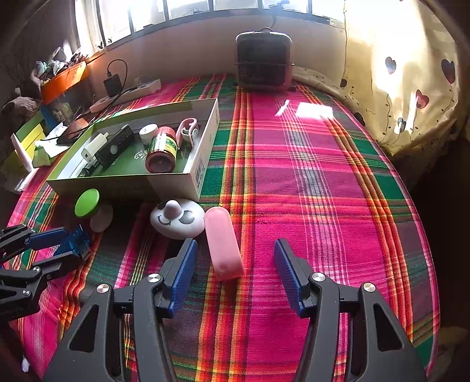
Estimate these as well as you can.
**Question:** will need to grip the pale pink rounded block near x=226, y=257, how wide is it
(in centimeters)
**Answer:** 1.8 cm

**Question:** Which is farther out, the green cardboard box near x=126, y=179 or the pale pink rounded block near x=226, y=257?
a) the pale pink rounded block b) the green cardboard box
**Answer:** b) the green cardboard box

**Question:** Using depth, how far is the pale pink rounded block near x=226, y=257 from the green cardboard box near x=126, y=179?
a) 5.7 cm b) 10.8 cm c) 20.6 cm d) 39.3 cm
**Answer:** b) 10.8 cm

